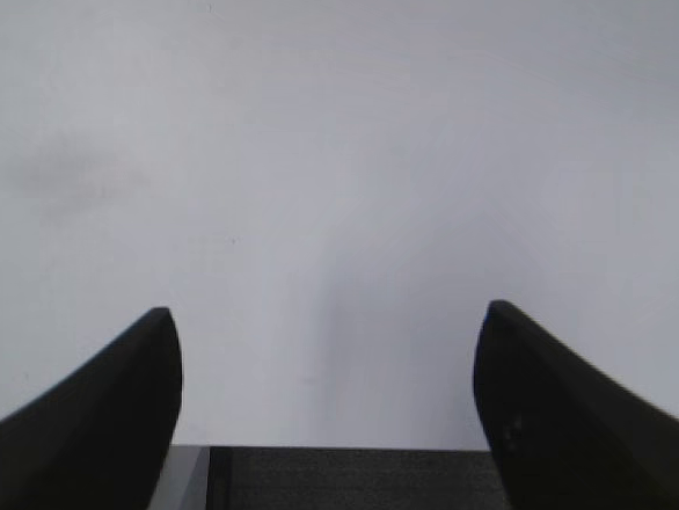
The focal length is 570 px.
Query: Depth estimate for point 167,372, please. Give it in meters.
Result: 0.11 m
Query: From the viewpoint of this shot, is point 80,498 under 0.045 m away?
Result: No
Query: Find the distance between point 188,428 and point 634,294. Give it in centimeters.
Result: 24 cm
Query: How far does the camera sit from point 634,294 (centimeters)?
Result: 30 cm
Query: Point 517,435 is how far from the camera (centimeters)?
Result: 10 cm
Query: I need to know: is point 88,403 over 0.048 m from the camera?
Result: Yes
